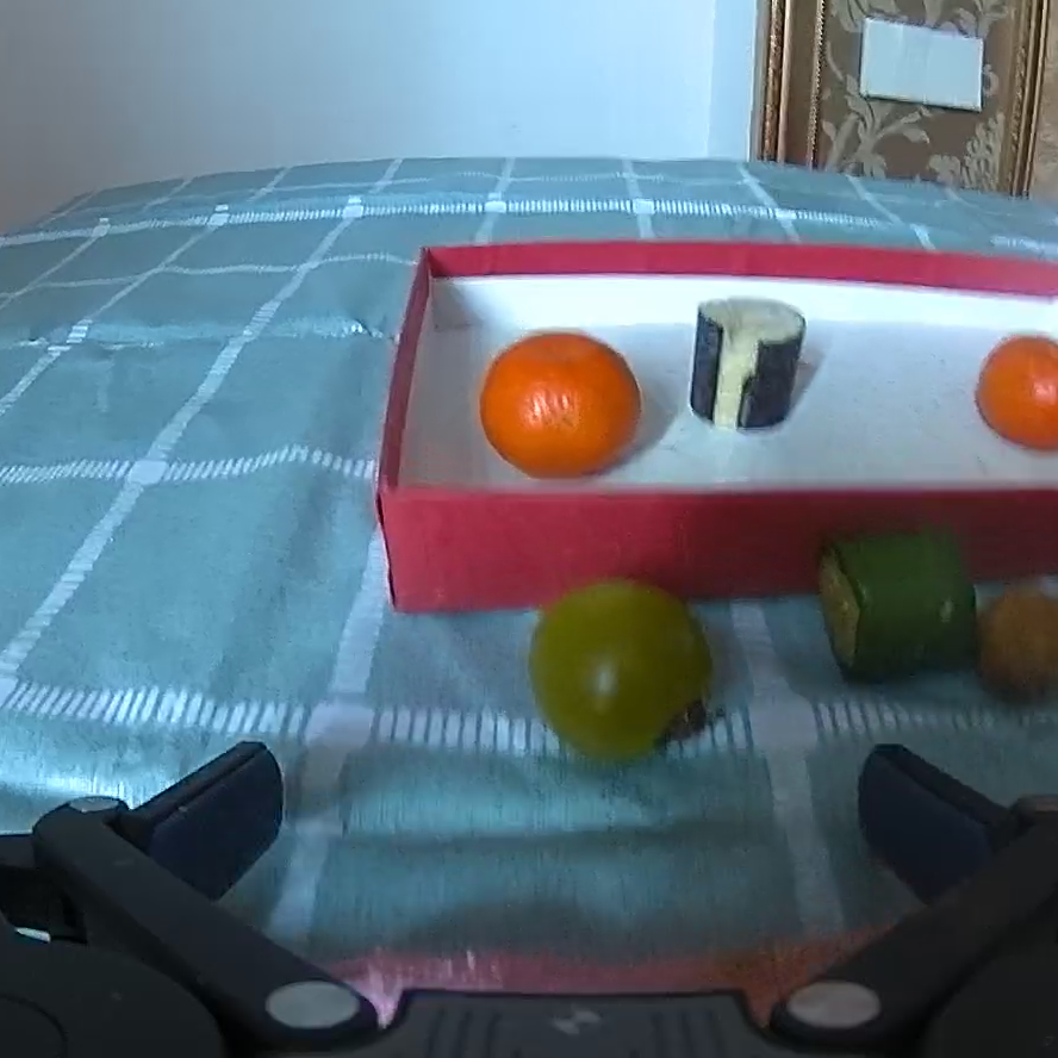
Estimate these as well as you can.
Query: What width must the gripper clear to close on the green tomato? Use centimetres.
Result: Looks like 3 centimetres.
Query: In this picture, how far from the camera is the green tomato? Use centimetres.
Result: I'd estimate 15 centimetres.
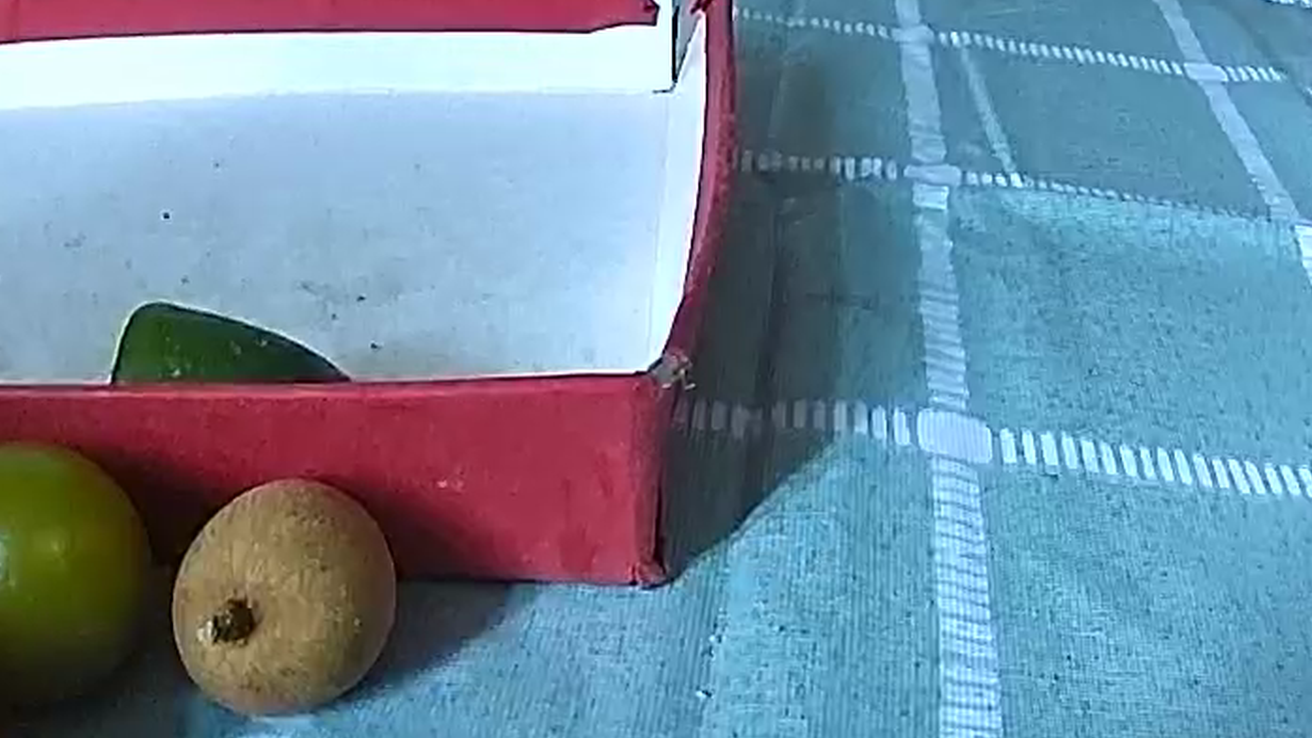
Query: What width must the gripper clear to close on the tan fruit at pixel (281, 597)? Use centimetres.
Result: Looks like 3 centimetres.
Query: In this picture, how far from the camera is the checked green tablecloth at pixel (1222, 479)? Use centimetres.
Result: I'd estimate 22 centimetres.
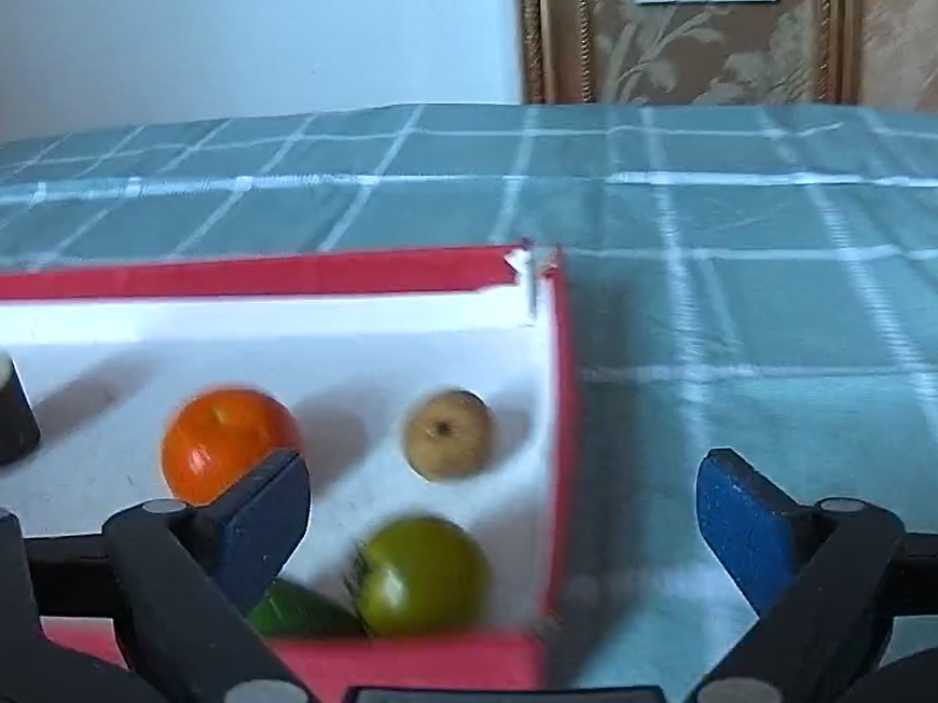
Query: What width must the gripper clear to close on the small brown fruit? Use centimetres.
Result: Looks like 3 centimetres.
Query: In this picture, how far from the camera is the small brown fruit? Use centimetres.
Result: I'd estimate 23 centimetres.
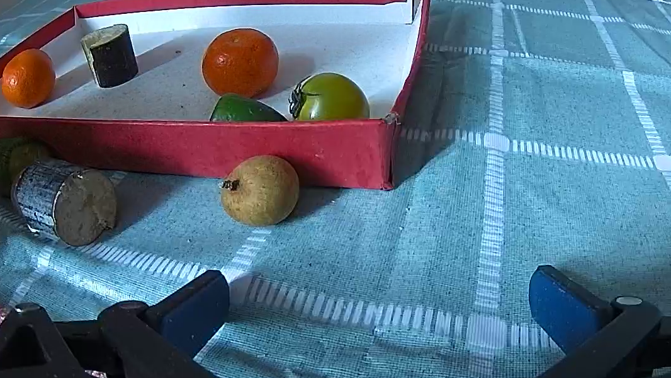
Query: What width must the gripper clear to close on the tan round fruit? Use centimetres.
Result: Looks like 3 centimetres.
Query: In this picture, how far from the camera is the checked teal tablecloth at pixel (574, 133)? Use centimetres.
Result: I'd estimate 23 centimetres.
